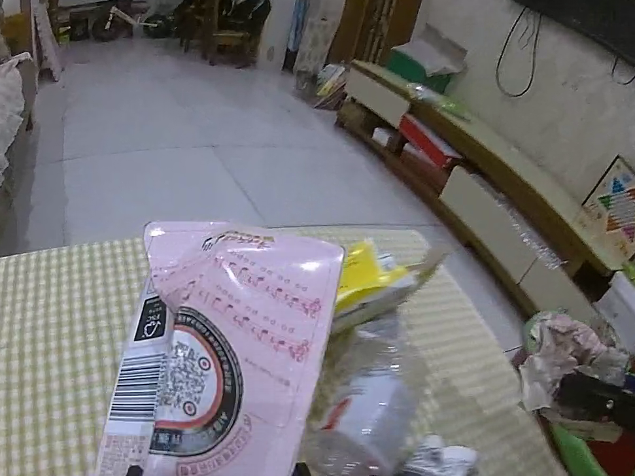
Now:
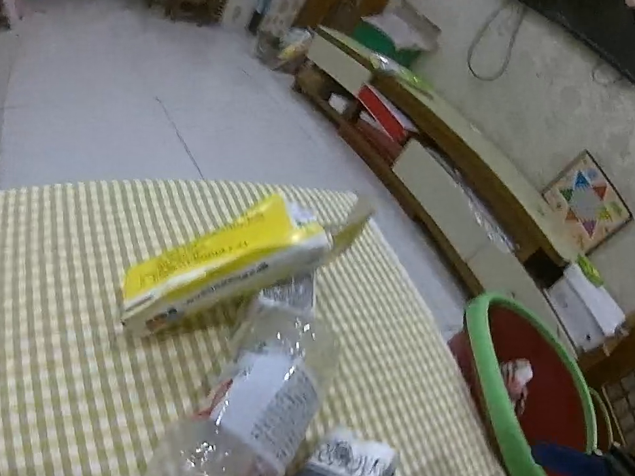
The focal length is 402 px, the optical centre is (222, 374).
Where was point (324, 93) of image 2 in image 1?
[367, 127]
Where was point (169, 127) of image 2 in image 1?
[223, 172]
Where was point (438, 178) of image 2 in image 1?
[483, 202]
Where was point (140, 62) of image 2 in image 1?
[188, 108]
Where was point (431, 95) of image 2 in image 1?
[468, 118]
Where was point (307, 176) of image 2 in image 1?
[359, 211]
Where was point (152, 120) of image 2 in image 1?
[207, 167]
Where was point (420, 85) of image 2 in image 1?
[456, 110]
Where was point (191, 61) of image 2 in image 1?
[237, 103]
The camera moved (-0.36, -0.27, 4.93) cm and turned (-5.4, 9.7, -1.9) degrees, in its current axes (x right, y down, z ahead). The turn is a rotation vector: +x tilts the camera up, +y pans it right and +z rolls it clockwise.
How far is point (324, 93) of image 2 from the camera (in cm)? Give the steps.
Match in image 1: (367, 127)
Lens distortion: too large to triangulate
Estimated depth ≈ 153.8 cm
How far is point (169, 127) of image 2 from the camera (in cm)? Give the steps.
Match in image 1: (223, 172)
Lens distortion: too large to triangulate
Estimated depth ≈ 117.2 cm
